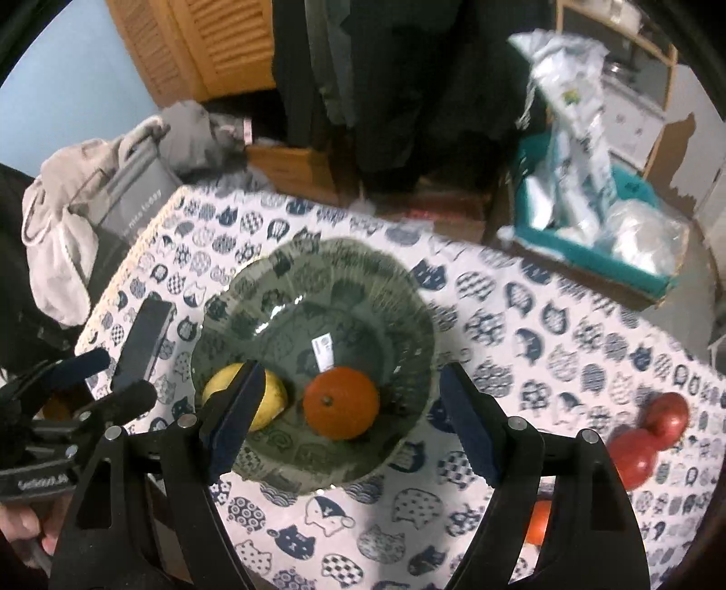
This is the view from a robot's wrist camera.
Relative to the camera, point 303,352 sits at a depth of 288 mm.
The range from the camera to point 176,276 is 373 mm.
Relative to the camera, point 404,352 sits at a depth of 259 mm.
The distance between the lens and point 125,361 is 301 mm.
